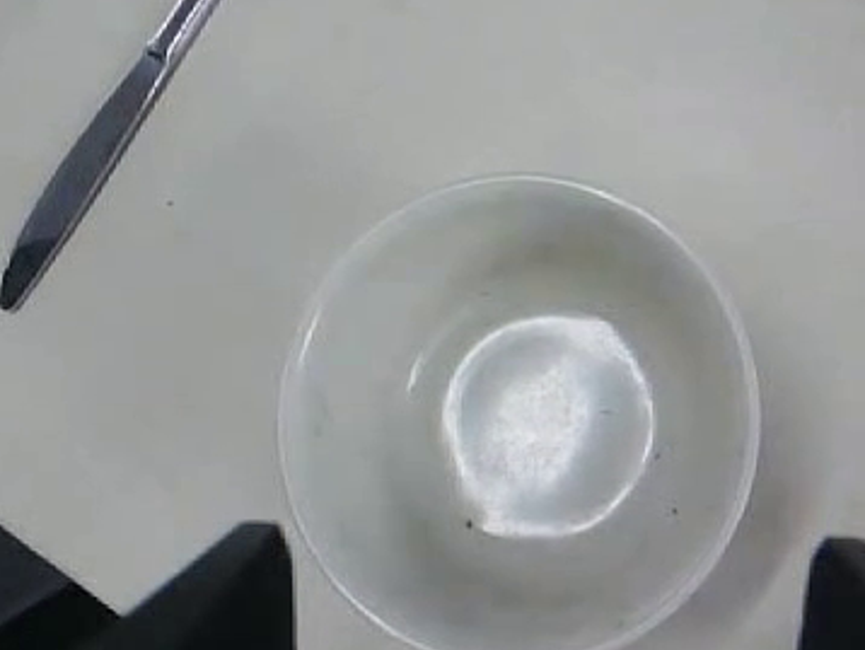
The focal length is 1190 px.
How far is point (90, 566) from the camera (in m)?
0.384
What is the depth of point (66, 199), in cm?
40.8
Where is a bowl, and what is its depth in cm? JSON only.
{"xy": [518, 387], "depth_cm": 35.2}
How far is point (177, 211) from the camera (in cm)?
39.7
